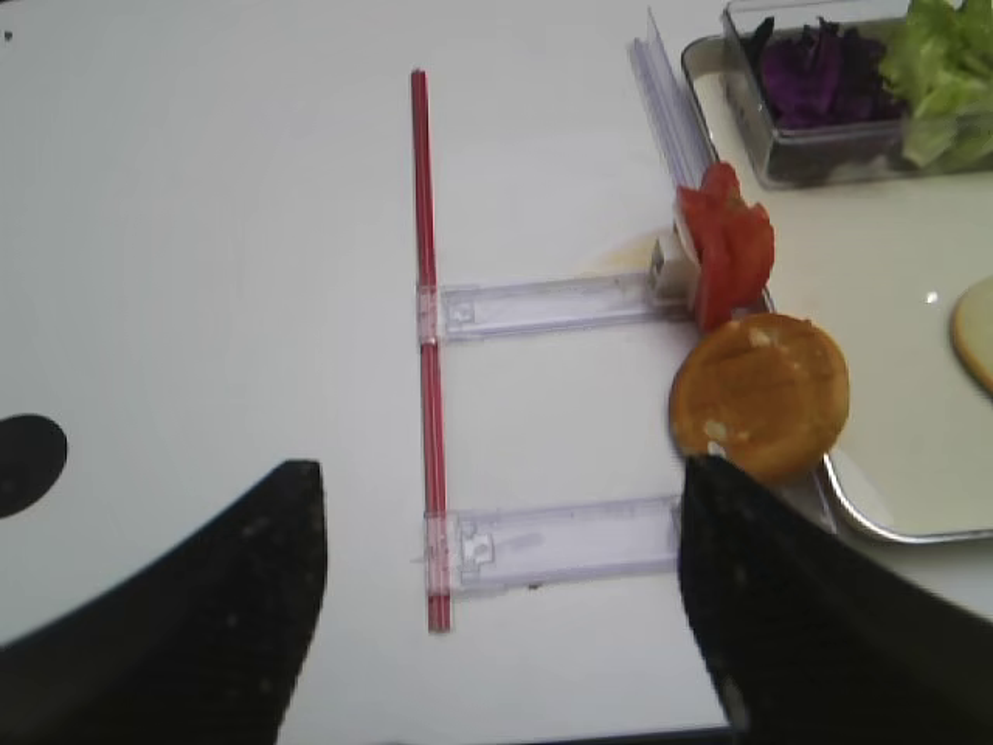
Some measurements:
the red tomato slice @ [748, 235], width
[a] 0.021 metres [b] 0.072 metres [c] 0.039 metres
[a] 0.021 metres
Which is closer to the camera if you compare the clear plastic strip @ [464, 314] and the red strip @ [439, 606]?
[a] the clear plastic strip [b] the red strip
[b] the red strip
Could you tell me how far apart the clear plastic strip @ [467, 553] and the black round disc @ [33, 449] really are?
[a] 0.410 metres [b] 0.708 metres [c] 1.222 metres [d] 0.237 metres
[d] 0.237 metres
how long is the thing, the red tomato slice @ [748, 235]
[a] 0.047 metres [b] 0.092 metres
[a] 0.047 metres
